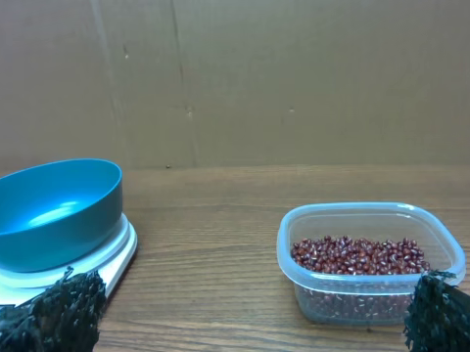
With 30 cm more along my pointing direction, would I still be short of the white scale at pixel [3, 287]? Reply YES or NO. Answer: NO
my fingertips and the blue bowl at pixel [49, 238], less than 16 cm apart? Reply YES or NO. Answer: NO
Left of the end effector or right of it, where's the white scale? Answer: The white scale? left.
